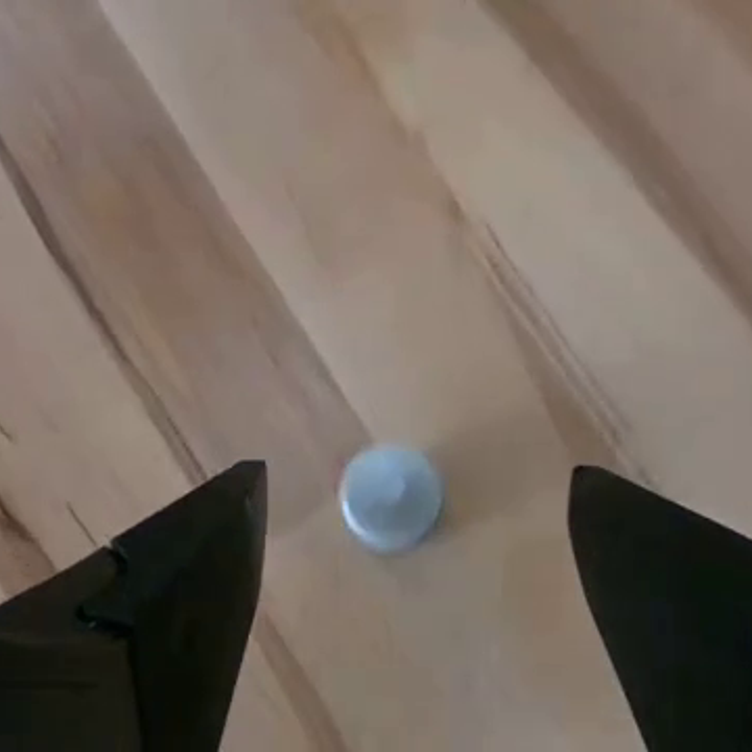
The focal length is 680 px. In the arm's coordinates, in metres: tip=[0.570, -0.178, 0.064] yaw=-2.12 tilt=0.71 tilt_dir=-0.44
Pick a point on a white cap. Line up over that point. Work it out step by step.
White cap: pixel (391, 489)
Where the gripper would land: (433, 506)
Error right in the image ≈ -0.007 m
Error up in the image ≈ 0.003 m
Image right, in the arm's axes = (cos(yaw), sin(yaw)) = (cos(-2.12), sin(-2.12)) = (-0.522, -0.853)
Image up, in the arm's axes = (-sin(yaw), cos(yaw)) = (0.853, -0.522)
Move = error right × image right + error up × image up = -0.007 × (-0.522, -0.853) + 0.003 × (0.853, -0.522) = (0.006, 0.004) m
New position = tip + move = (0.570, -0.178) + (0.006, 0.004) = (0.576, -0.174) m
Length of the move = √(0.006² + 0.004²) = 0.007 m
Lined up before moving (within 0.02 m)? 0.007 < 0.02, so yes
